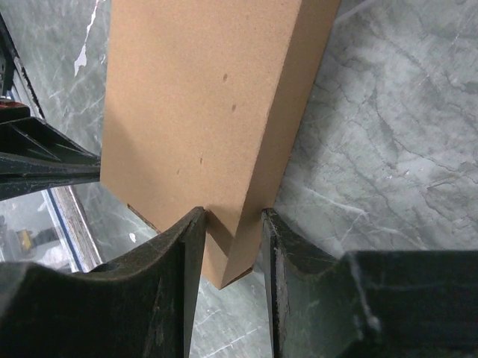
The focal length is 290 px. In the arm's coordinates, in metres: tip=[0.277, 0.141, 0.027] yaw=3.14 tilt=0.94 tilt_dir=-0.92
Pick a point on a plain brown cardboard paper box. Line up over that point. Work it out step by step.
Plain brown cardboard paper box: at (211, 76)
Going straight down, the gripper lands at: (238, 209)
Error right in the image ≈ -0.002 m
Error up in the image ≈ 0.064 m
Image right, in the arm's axes = (cos(yaw), sin(yaw)) = (cos(3.14), sin(3.14)) = (-1.000, 0.002)
Image up, in the arm's axes = (-sin(yaw), cos(yaw)) = (-0.002, -1.000)
Move = error right × image right + error up × image up = -0.002 × (-1.000, 0.002) + 0.064 × (-0.002, -1.000) = (0.002, -0.064) m
New position = tip + move = (0.277, 0.141) + (0.002, -0.064) = (0.279, 0.077) m
Distance to move = √(0.002² + (-0.064)²) = 0.064 m
Already lined up (within 0.02 m)? 0.064 ≥ 0.02, so no
